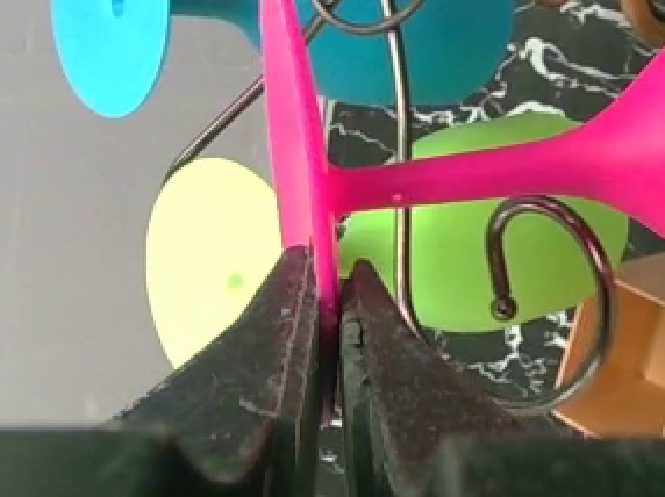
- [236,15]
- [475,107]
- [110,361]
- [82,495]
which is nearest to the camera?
[82,495]

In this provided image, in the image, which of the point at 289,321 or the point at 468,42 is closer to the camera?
the point at 289,321

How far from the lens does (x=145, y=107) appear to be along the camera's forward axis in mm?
654

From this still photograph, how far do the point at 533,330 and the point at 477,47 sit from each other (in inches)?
11.12

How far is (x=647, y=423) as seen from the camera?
49.4cm

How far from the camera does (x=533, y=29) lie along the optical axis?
1.868 feet

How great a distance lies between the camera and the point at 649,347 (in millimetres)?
532

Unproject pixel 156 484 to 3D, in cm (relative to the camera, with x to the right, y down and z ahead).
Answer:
(-0.7, 0.9, 3.8)

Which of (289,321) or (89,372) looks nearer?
(289,321)

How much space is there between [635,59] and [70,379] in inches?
18.28

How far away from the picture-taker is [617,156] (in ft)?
0.496

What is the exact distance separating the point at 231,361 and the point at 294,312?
0.018 m

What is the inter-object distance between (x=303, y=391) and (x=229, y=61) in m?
0.612

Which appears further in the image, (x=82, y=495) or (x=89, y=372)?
(x=89, y=372)

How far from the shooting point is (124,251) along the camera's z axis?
2.259ft

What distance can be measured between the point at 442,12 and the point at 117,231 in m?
0.394

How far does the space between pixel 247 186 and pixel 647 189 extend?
0.395ft

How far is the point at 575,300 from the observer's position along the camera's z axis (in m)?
0.346

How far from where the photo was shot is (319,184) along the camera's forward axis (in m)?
0.136

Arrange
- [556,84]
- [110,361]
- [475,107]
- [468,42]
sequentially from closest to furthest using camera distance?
[468,42] < [556,84] < [475,107] < [110,361]

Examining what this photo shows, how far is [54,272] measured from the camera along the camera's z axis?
0.659 metres

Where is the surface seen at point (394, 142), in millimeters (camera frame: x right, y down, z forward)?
(46, -79, 673)

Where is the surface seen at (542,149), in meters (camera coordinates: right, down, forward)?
(0.036, -0.017, 0.153)
